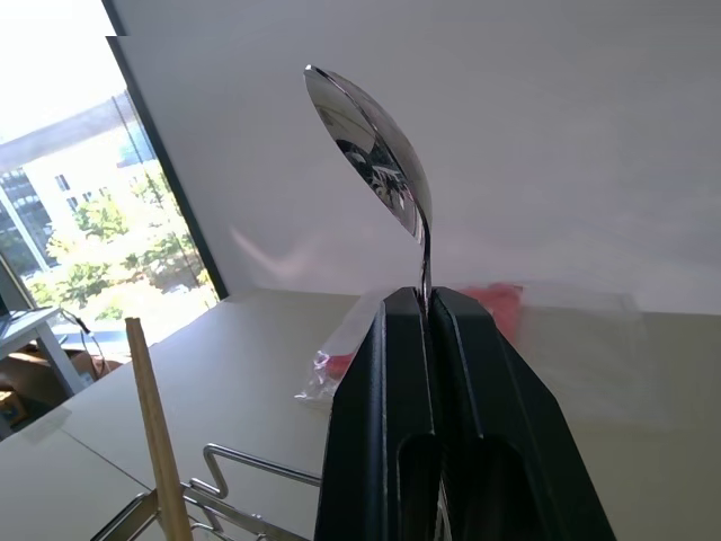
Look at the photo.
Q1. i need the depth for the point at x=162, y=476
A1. Its depth is about 20.9cm.

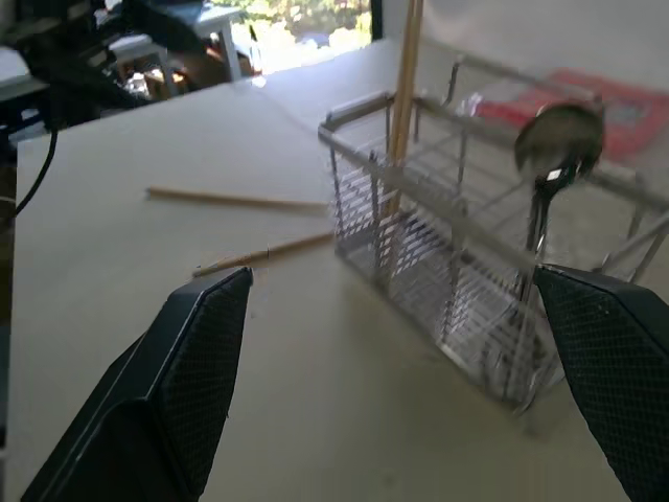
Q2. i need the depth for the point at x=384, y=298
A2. Its depth is about 35.3cm.

